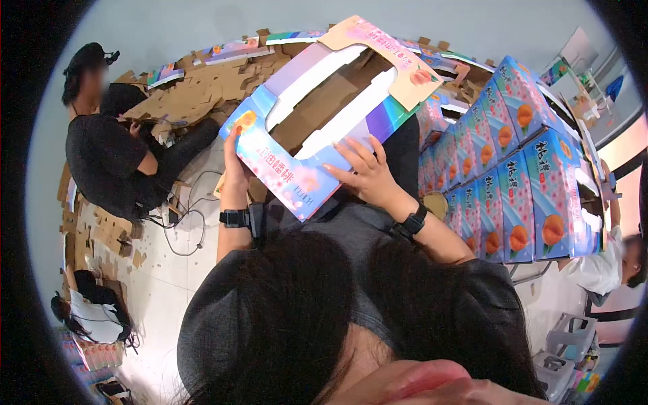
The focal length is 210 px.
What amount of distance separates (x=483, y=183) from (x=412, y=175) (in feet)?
0.733

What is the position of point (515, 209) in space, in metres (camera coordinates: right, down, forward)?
(0.387, 0.020, 0.335)

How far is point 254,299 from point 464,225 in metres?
0.599

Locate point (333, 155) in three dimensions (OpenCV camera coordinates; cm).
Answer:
(-1.1, -7.4, 33.8)

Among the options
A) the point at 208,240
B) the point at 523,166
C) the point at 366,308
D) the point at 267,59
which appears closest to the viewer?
the point at 366,308

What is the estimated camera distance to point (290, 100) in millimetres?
336

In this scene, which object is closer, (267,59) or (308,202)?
(308,202)

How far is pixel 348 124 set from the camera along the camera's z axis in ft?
1.111

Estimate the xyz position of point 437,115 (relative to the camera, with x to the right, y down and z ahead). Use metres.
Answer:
(0.435, -0.381, 0.797)

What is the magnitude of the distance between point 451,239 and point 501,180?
0.743 feet

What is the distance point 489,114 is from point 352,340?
2.051 feet

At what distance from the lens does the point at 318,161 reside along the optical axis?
0.335m

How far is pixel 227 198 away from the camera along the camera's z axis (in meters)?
0.356

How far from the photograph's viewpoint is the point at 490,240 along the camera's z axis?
0.417 metres

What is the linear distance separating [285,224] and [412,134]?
35.8 centimetres

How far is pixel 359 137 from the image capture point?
1.116 ft

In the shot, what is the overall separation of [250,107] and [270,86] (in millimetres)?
53

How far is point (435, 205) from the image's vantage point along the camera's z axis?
0.503 meters

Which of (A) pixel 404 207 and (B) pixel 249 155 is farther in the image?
(A) pixel 404 207

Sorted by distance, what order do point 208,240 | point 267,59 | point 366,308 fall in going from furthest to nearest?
point 267,59 > point 208,240 > point 366,308

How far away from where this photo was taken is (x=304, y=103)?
0.416 m

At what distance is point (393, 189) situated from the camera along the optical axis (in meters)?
0.381

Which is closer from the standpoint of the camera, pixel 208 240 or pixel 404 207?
pixel 404 207
